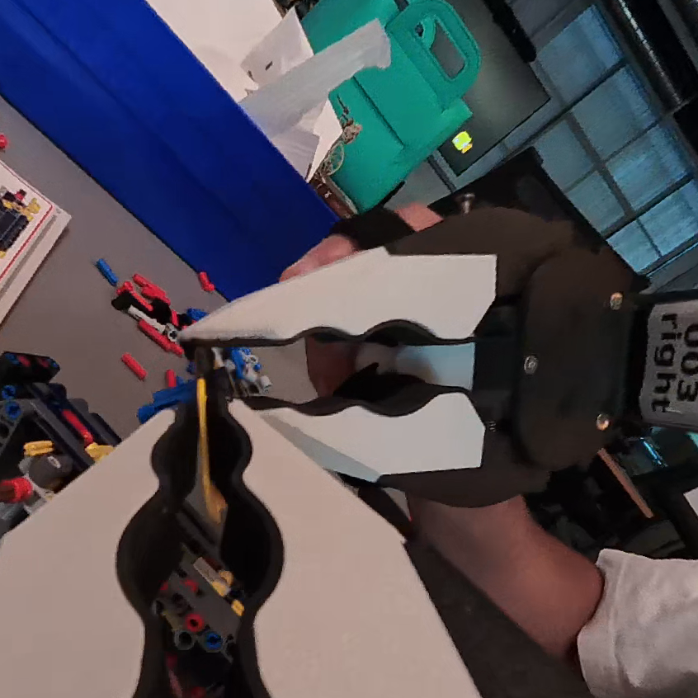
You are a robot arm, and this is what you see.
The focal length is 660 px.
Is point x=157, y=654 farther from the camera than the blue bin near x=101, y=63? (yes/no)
no
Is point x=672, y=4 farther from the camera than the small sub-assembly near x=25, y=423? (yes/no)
yes
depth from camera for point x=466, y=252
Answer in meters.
roughly 0.220 m
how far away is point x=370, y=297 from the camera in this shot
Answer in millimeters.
roughly 202 mm
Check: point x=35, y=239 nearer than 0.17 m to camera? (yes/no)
no
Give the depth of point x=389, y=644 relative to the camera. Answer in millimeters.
roughly 78 mm
